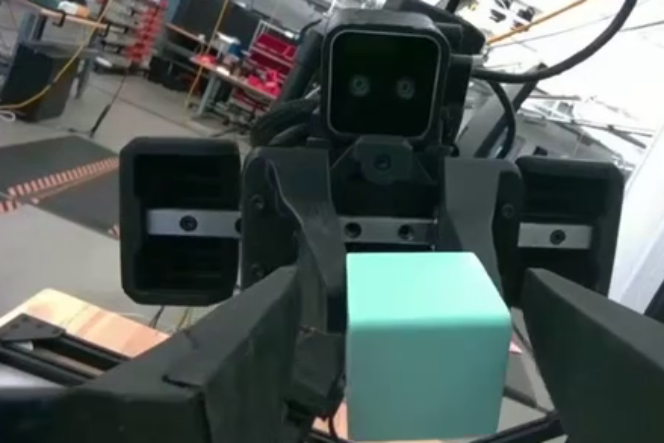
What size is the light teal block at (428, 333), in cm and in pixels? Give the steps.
True size ≈ 3.6 cm
Opposite edges: (428, 253), (428, 437)
Size in pixels = 437 − 253 = 184 px
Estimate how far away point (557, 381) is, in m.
0.090
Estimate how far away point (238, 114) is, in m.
5.678
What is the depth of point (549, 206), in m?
0.195
